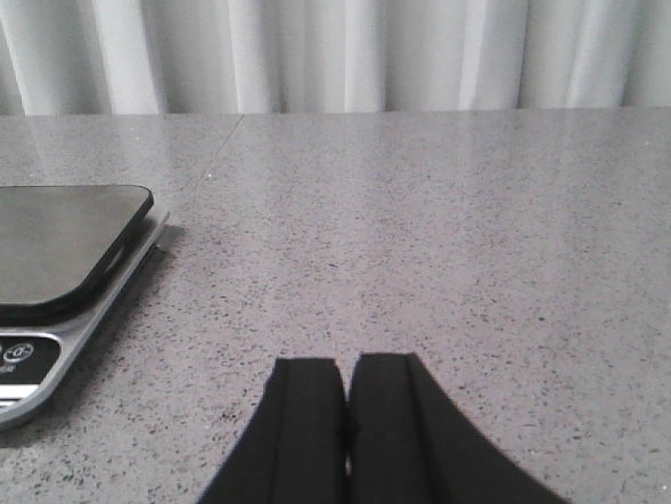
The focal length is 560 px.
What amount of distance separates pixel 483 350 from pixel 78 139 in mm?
500

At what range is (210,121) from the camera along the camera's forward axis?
656 mm

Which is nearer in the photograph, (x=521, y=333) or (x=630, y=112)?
(x=521, y=333)

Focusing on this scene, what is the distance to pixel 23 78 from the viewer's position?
67.3cm

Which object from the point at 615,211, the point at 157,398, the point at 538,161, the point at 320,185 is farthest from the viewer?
the point at 538,161

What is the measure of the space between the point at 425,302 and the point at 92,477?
0.186m

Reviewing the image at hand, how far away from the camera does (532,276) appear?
344 mm

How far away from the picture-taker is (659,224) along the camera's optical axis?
40.2 centimetres

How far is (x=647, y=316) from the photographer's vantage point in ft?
1.005

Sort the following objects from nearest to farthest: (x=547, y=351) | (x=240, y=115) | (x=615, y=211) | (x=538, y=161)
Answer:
(x=547, y=351), (x=615, y=211), (x=538, y=161), (x=240, y=115)

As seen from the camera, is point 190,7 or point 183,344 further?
point 190,7

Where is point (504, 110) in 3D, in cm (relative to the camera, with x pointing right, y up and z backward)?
(20.1, 16.9, -67.1)

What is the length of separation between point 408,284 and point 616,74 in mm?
486

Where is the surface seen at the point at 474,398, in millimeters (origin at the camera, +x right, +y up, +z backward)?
(63, -66, -254)

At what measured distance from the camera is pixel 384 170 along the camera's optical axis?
0.505 meters

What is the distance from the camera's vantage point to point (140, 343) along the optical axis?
0.963ft

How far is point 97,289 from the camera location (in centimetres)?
29.8

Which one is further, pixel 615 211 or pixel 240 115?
pixel 240 115

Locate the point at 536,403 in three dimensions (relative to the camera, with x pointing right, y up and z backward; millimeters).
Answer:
(89, -67, -252)

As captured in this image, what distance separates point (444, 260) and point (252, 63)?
402 mm

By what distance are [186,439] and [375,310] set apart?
12.4 cm

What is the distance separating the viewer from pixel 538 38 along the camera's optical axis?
0.665 m

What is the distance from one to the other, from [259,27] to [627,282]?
476 millimetres
